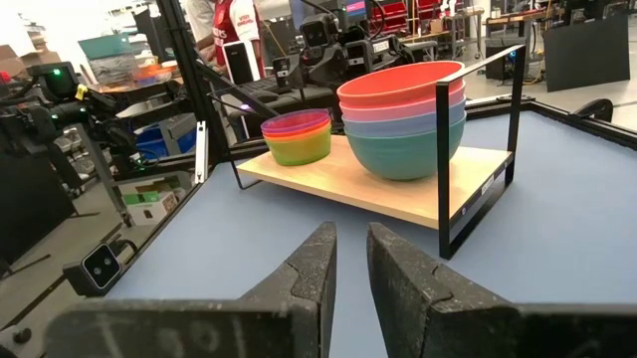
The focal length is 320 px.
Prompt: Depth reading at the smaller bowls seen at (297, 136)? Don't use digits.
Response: Fifty-one centimetres.

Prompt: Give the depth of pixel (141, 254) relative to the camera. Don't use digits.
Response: Forty-six centimetres.

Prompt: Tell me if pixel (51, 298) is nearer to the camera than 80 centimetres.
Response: Nope.

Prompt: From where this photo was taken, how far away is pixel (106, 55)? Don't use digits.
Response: Two hundred eleven centimetres.

